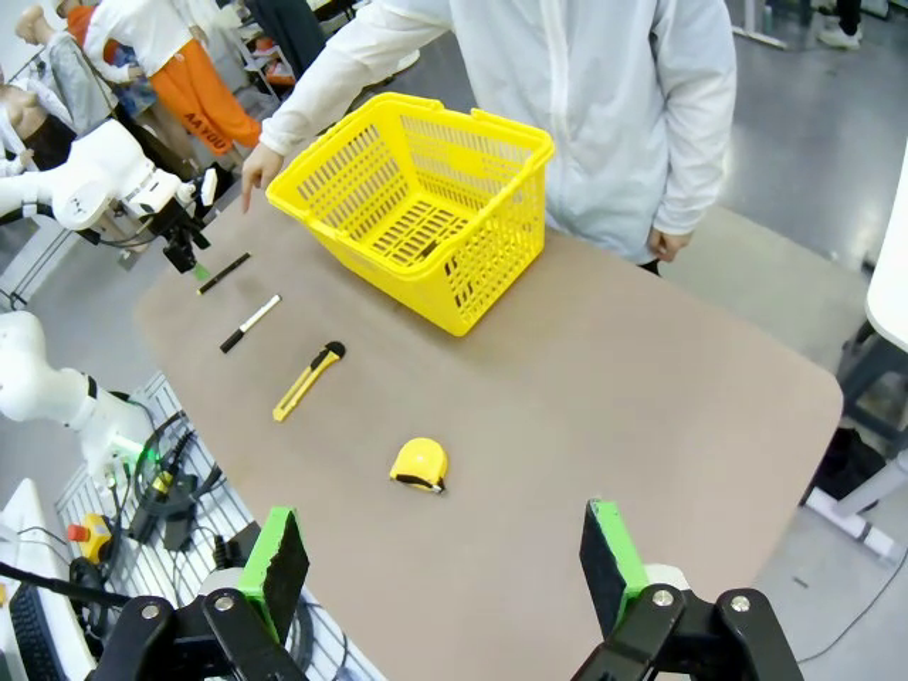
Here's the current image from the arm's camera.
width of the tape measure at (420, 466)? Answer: approximately 6.2 cm
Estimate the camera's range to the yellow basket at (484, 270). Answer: approximately 61.7 cm
